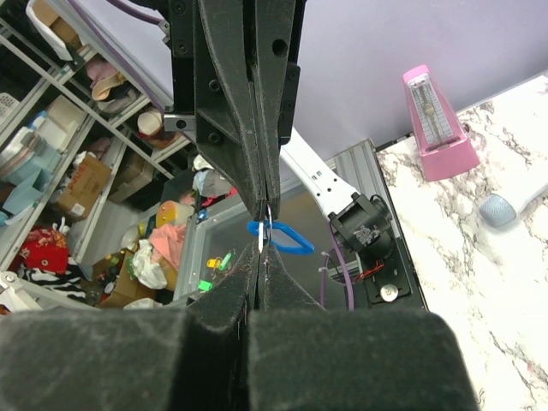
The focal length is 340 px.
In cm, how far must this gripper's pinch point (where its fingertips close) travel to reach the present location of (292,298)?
6.3

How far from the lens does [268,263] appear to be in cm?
12.0

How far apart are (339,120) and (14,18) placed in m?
2.394

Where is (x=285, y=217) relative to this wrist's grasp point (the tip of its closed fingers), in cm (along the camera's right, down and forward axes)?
(2.8, 0.5, 65.7)

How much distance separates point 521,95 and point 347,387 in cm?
77.9

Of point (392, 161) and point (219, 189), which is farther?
point (219, 189)

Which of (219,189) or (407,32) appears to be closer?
(407,32)

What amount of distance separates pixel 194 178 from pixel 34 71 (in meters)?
1.244

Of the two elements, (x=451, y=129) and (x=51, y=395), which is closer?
(x=51, y=395)

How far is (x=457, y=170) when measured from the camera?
602 millimetres

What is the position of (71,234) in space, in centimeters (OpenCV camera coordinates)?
(-127.1, 16.6, 206.7)

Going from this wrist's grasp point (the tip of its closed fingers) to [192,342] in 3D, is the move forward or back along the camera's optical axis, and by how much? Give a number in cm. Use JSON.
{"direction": "back", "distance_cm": 11.0}

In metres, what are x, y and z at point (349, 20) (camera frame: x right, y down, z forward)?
(0.130, -0.330, 0.588)

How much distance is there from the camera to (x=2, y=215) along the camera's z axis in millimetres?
1960

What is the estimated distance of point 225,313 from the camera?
7.7 cm

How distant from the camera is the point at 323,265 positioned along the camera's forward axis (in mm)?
663

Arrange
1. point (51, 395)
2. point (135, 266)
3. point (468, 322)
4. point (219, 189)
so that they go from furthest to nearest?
point (219, 189), point (135, 266), point (468, 322), point (51, 395)

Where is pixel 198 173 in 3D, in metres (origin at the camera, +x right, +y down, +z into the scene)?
(-0.572, -0.249, 2.467)

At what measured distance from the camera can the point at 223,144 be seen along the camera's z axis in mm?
194

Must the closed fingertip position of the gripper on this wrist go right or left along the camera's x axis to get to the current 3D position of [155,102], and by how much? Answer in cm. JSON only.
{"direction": "left", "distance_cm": 22.6}

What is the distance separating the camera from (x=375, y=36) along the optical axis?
2.001ft

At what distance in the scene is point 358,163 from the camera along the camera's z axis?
0.768m

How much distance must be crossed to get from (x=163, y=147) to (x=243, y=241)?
1.935 meters

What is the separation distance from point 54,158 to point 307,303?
248.2 centimetres

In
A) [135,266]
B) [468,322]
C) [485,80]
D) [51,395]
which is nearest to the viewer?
[51,395]

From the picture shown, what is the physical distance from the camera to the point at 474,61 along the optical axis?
646 mm

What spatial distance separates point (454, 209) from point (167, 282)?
1819mm
